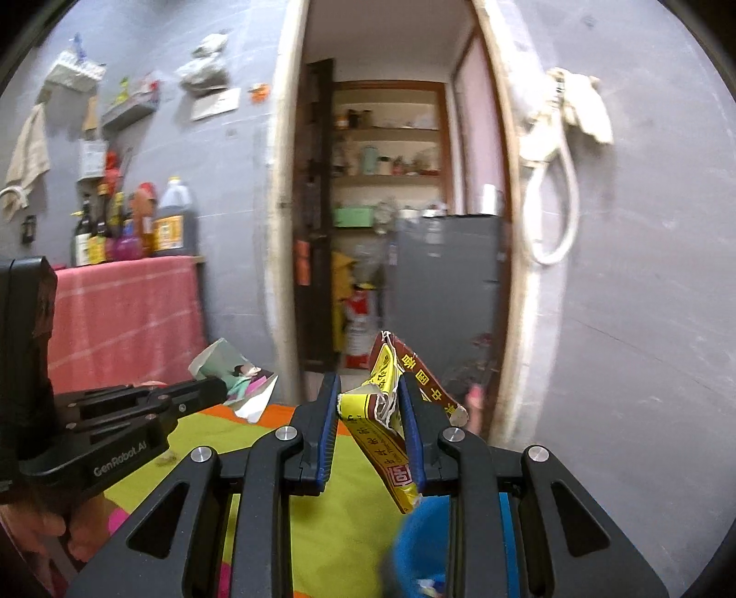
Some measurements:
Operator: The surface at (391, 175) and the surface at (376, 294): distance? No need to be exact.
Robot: 0.9 meters
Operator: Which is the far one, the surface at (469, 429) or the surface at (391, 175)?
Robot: the surface at (391, 175)
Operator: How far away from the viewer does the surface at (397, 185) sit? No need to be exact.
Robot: 1.9 meters
